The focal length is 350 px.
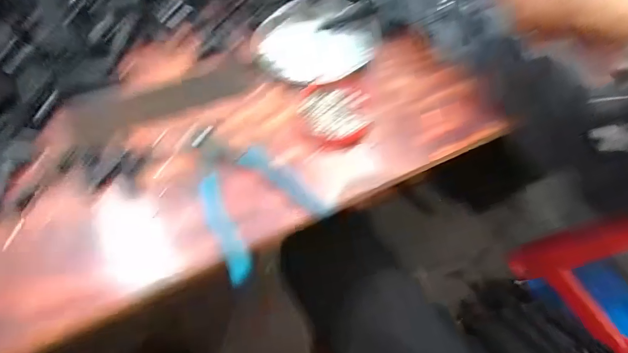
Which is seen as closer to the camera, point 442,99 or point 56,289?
point 56,289

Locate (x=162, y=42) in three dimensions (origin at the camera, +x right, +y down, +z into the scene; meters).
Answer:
(-0.185, -0.162, 0.430)

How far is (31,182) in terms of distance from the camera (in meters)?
0.319

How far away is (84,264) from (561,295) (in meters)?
1.200

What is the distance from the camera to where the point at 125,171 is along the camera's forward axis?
13.17 inches

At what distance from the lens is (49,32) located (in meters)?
0.387

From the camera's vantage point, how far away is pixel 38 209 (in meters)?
0.313

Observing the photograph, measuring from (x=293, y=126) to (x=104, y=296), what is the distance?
23.5 centimetres

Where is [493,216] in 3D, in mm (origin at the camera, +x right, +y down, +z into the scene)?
(584, 130, 1126)

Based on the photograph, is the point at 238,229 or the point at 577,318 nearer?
the point at 238,229

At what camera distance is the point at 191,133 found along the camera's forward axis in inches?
14.26

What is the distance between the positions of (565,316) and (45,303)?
1.160m

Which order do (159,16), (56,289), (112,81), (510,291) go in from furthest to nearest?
(510,291) → (159,16) → (112,81) → (56,289)

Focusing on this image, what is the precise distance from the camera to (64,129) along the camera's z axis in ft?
1.120

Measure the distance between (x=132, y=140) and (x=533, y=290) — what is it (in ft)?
3.473

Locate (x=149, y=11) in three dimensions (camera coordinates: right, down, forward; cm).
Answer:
(-20.4, -20.4, 44.0)

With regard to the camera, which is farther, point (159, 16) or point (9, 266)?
point (159, 16)

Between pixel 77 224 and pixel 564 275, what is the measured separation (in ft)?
3.866

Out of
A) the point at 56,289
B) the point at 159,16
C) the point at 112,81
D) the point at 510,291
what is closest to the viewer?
the point at 56,289

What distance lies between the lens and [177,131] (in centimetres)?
36.4

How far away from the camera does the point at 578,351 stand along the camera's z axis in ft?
2.920

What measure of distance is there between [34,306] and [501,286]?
41.65 inches

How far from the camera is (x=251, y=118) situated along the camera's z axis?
1.246 feet
